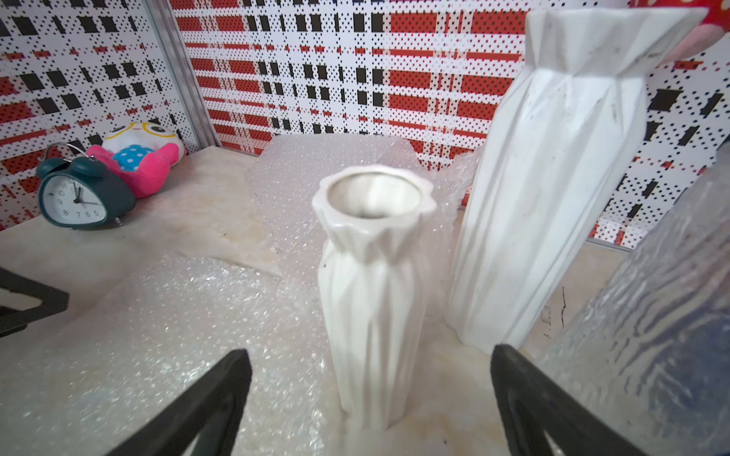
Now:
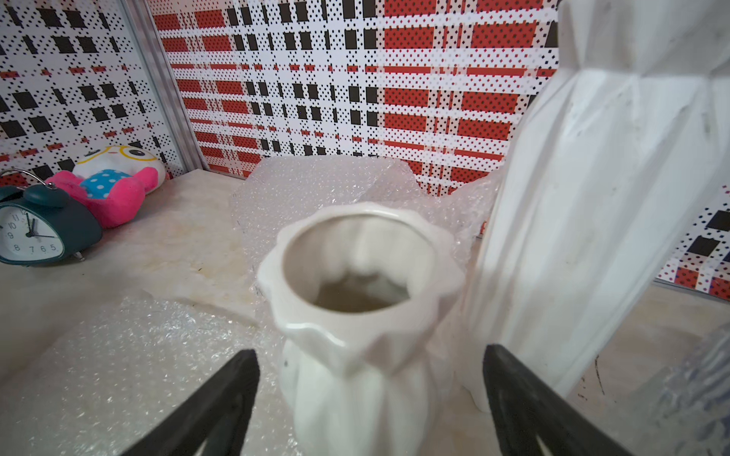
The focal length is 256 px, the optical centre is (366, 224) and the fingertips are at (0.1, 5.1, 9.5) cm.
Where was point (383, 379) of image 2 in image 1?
[387, 266]
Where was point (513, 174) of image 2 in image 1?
[489, 148]
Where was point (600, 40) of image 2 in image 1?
[547, 49]
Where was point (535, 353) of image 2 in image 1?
[503, 290]
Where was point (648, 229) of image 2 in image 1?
[578, 188]
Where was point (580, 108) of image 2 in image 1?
[534, 98]
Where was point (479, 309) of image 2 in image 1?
[463, 259]
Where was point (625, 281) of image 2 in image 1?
[565, 228]
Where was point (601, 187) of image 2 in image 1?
[545, 157]
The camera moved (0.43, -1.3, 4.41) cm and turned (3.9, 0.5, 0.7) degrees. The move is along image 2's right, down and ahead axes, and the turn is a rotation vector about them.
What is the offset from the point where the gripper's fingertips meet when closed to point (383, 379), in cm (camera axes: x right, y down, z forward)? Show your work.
Match in image 1: (387, 266)
Lens distortion: small
Without the rotation = (387, 266) rotated by (-3.9, -0.5, -0.7) degrees = (386, 284)
Disparity in y = 284 - 379 = -95 px
Pixels from centre = 284 - 224 = 60 px
Depth = (focal length * move down - pixels from centre * move ahead) / disparity = (256 * (-1.3) - 60 * 4.41) / (-95) = (-332.8 - 264.6) / (-95) = -597.4 / (-95) = 6.3 cm
Right of the camera: about 0.4 cm
Down from the camera: about 3.6 cm
Offset = (right, down, depth) - fingertips = (0.4, 3.6, 6.3) - (0.1, 5.1, 9.5) = (0.3, -1.5, -3.2) cm
Between the fingers? no
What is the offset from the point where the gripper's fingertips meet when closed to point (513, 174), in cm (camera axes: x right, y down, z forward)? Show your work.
Match in image 1: (489, 148)
Lens distortion: small
Without the rotation = (489, 148) rotated by (-3.9, -0.5, -0.7) degrees = (483, 165)
Disparity in x = 483 - 513 = -30 px
Pixels from centre = 483 - 366 = 117 px
Depth = (focal length * move right - pixels from centre * move ahead) / disparity = (256 * 0.43 - 117 * 4.41) / (-30) = (110.08 - 515.97) / (-30) = -405.89 / (-30) = 13.5 cm
Right of the camera: about 7.8 cm
Down from the camera: about -2.4 cm
Offset = (right, down, depth) - fingertips = (7.8, -2.4, 13.5) - (0.1, 5.1, 9.5) = (7.7, -7.5, 4.0) cm
Between the fingers? no
